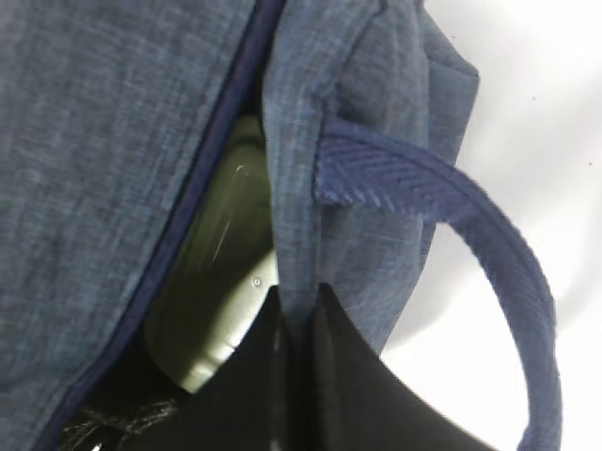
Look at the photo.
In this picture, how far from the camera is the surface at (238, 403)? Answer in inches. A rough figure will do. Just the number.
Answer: 3
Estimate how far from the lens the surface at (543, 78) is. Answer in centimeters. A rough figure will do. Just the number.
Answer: 25
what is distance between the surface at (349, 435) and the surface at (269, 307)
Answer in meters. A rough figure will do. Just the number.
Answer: 0.04
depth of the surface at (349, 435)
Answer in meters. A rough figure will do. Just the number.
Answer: 0.06
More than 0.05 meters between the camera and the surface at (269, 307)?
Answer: Yes
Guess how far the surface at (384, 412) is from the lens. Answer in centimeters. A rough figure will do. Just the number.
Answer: 7
